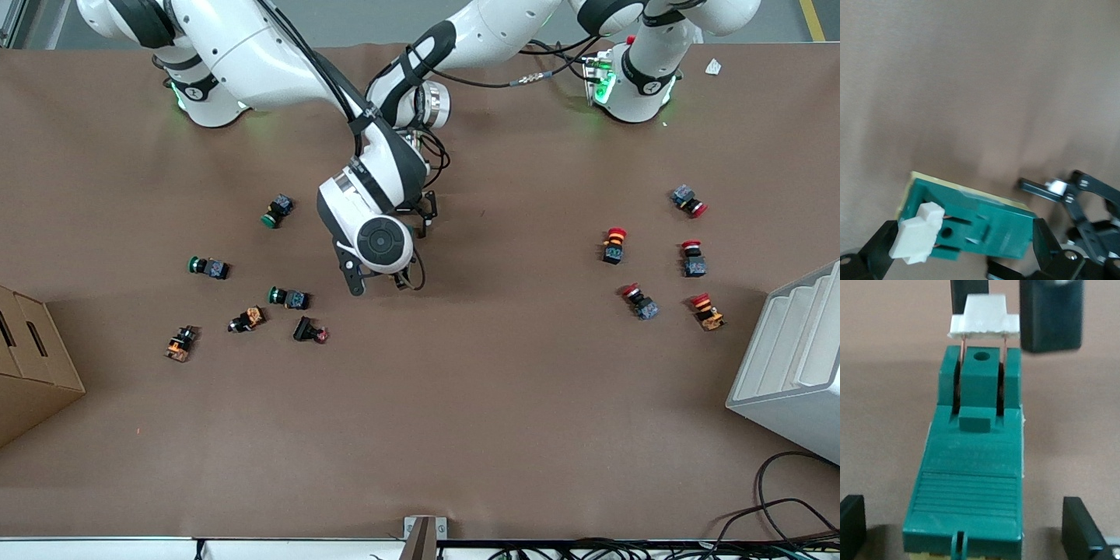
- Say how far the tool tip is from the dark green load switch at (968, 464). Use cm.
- About 4.0 centimeters.
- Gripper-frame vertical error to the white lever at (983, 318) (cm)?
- Up: 10.0 centimeters.
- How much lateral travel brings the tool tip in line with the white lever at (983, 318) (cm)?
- Right: 1.0 centimeters.
